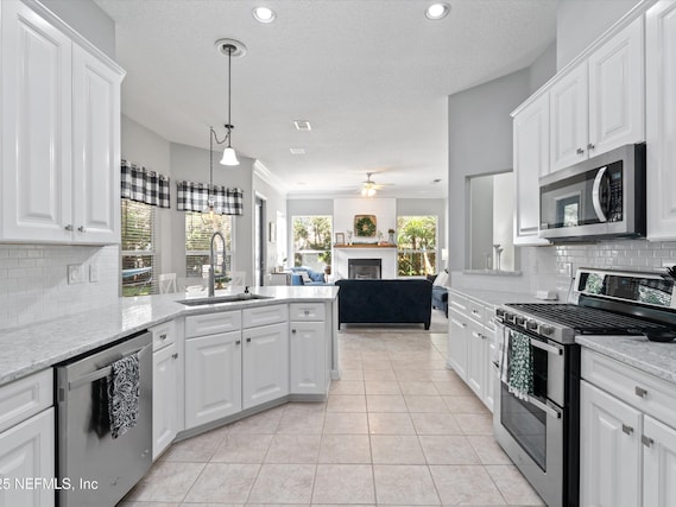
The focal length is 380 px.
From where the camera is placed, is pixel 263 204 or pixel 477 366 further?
pixel 263 204

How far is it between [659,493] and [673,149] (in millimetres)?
1254

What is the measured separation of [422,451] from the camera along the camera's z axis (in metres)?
2.29

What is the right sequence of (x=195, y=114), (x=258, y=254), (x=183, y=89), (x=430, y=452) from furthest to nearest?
(x=258, y=254), (x=195, y=114), (x=183, y=89), (x=430, y=452)

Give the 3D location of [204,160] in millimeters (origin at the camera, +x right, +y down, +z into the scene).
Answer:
(-2088, -1457, 6002)

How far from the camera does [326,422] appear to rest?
270 centimetres

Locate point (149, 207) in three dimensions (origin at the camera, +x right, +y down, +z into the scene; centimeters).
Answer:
(-259, -64, 526)

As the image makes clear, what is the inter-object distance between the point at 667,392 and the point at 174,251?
5758 millimetres

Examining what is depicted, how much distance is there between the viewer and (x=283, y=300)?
113 inches

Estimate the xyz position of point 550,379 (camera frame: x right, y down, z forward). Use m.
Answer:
(0.97, 0.57, 1.70)

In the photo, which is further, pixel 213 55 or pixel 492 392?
pixel 213 55

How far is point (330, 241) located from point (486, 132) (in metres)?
6.55

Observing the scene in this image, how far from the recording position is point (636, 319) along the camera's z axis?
5.85ft

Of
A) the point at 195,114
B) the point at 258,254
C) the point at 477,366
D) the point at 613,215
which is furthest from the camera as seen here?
the point at 258,254

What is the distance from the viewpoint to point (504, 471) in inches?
81.5

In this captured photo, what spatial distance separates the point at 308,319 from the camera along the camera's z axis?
299 centimetres

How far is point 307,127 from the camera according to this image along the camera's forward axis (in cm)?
489

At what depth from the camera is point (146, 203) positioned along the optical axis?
5.03m

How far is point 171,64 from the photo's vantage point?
331cm

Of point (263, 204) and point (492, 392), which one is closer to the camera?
point (492, 392)

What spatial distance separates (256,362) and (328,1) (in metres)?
2.49

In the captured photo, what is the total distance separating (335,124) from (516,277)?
9.40 ft

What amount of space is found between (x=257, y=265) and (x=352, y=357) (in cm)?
339
